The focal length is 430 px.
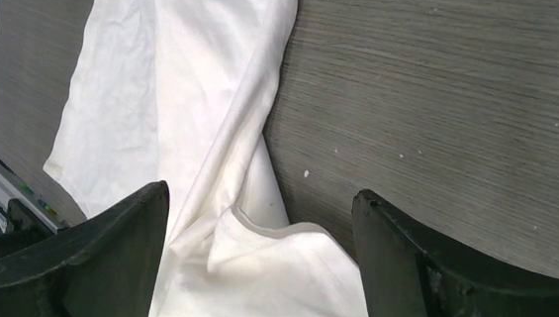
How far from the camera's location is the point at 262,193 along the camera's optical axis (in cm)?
31.3

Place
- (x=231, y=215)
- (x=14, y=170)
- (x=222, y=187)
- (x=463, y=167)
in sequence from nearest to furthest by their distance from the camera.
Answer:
(x=463, y=167), (x=231, y=215), (x=222, y=187), (x=14, y=170)

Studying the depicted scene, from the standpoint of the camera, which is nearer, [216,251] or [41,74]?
[216,251]

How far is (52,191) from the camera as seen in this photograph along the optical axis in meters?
0.540

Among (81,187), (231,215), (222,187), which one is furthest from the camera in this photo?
(81,187)

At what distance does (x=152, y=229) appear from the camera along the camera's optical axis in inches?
5.07

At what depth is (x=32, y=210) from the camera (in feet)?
1.862

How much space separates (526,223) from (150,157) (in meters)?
0.312

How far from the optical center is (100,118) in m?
0.456

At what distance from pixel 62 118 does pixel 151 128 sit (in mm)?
173

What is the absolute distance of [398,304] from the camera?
9.9 centimetres

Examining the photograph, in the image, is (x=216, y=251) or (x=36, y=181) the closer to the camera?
(x=216, y=251)

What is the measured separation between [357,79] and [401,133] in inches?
1.78

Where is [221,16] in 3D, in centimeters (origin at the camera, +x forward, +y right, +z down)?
(32.9, -4.6, -11.1)

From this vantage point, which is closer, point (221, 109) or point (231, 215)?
point (231, 215)

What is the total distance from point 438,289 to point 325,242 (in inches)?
7.52

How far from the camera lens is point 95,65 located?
0.457m

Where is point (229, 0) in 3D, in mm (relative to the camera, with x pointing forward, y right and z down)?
(328, -39, -123)

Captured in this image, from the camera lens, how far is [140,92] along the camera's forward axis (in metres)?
0.410

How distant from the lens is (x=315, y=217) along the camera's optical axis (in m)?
0.303

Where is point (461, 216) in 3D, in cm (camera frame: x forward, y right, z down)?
(24.4, 10.2, 3.2)

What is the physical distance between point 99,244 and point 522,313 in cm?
7.8

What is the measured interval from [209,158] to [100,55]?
223mm
